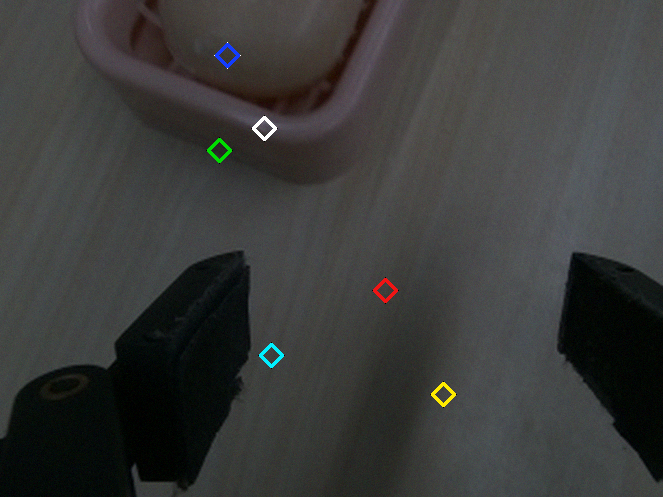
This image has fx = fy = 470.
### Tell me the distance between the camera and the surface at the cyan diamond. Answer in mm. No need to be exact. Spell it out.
one hundred forty-nine millimetres

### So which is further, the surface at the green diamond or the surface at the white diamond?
the surface at the green diamond

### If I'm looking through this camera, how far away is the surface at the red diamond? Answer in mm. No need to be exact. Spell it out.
one hundred fifty millimetres

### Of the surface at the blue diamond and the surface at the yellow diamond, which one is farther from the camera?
the surface at the yellow diamond

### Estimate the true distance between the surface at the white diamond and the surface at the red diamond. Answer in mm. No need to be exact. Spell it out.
sixty-two millimetres

